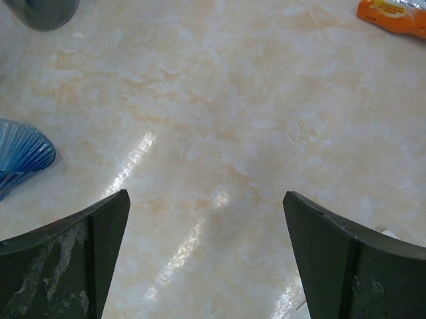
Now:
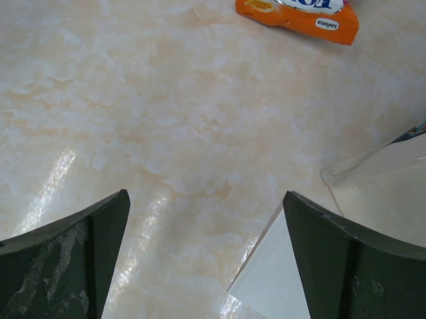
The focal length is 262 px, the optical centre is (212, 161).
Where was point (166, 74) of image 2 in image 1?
[269, 77]
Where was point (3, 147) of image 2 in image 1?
[115, 127]
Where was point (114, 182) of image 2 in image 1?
[202, 175]
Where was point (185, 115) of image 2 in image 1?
[282, 120]
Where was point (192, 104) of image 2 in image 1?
[291, 110]
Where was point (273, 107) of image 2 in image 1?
[383, 124]
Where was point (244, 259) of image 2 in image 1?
hidden
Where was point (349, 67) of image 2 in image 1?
out of view
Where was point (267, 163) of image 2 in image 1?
[365, 185]
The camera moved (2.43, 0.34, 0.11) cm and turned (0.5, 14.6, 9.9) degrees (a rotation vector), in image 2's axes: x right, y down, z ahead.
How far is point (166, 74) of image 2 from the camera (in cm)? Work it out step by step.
In image 1: (269, 77)
Lens distortion: small
Without the rotation = (269, 77) rotated by (-0.5, -14.6, -9.9) degrees = (187, 78)
Shift in x = 187 − 166 = 21 px
Pixels from centre = 187 − 212 = -25 px
Depth = (focal length × move right − pixels from centre × move ahead) / shift = (262 × 2.43 − (-25) × 0.11) / 21 = (636.66 − (-2.75)) / 21 = 639.41 / 21 = 30.4 cm
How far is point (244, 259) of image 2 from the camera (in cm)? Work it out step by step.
In image 1: hidden, so can't triangulate
Estimated depth ≈ 26.6 cm
